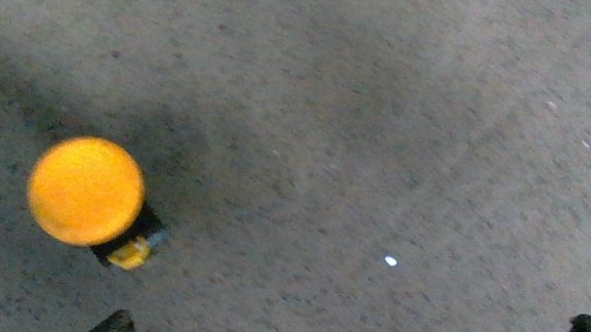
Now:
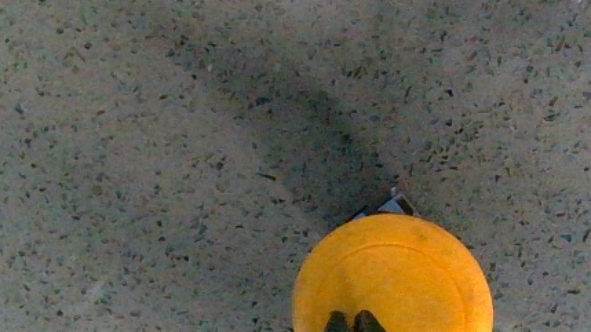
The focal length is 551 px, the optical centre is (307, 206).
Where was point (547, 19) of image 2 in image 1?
[226, 95]
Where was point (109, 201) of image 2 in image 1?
out of view
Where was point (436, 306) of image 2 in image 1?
[96, 184]
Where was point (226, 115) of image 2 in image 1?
[23, 134]
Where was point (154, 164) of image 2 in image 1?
out of view
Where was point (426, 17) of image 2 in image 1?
[157, 88]
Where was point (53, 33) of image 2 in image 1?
out of view
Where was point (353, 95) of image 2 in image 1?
[108, 128]
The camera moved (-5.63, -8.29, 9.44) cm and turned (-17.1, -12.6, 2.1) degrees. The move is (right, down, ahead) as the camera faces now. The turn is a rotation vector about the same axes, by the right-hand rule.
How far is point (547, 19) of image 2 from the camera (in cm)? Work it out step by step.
In image 1: (226, 95)
Lens distortion: small
Without the rotation = (226, 95) rotated by (17.1, 12.6, -2.1) degrees = (339, -90)
Parallax in x = 339 - 547 = -208 px
Pixels from centre = 339 - 307 = 32 px
Depth = (focal length * move right - pixels from centre * move ahead) / parallax = (551 * (-5.63) - 32 * 9.44) / (-208) = (-3102.13 - 302.08) / (-208) = -3404.21 / (-208) = 16.4 cm
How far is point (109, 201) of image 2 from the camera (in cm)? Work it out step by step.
In image 1: out of view, so can't triangulate
Depth: about 17.9 cm
